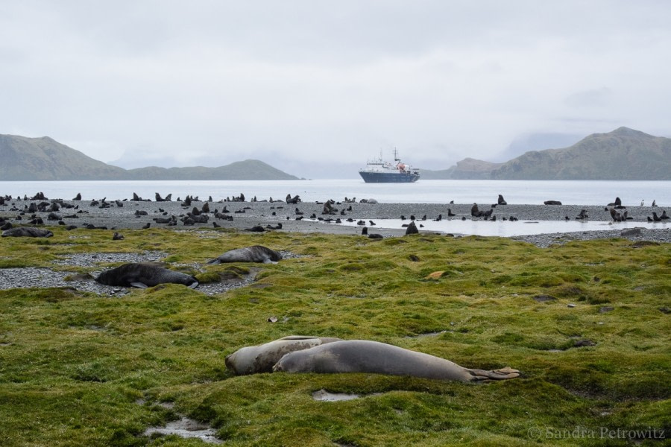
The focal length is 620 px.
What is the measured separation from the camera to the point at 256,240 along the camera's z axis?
40250 mm

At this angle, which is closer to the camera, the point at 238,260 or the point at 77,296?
the point at 77,296

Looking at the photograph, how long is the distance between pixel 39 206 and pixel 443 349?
238ft

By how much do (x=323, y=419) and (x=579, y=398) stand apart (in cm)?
454

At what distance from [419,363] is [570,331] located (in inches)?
237

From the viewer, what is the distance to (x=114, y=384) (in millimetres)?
11484

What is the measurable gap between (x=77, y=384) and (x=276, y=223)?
4807 centimetres

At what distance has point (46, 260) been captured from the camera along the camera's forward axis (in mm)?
29766

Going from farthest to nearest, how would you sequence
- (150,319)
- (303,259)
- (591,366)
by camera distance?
1. (303,259)
2. (150,319)
3. (591,366)

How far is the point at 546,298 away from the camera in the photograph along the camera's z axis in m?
20.8

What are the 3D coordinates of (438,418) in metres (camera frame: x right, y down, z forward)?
(1.59, 3.03, 9.59)

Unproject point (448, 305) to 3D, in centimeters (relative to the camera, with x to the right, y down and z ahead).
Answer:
(363, 262, 1983)

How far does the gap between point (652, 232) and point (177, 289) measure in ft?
125

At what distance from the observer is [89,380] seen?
39.3 feet

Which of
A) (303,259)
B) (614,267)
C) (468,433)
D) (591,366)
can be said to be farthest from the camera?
(303,259)

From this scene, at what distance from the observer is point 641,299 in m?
19.7

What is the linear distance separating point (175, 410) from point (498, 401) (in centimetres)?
542

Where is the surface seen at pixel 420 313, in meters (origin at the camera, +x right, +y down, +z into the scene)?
(2.51, 2.66, 18.30)

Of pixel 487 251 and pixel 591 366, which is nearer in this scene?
pixel 591 366

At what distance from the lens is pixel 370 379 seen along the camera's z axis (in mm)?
11312

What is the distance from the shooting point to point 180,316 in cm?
1825

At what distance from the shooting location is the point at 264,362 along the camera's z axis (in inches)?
497

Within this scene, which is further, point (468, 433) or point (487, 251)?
point (487, 251)
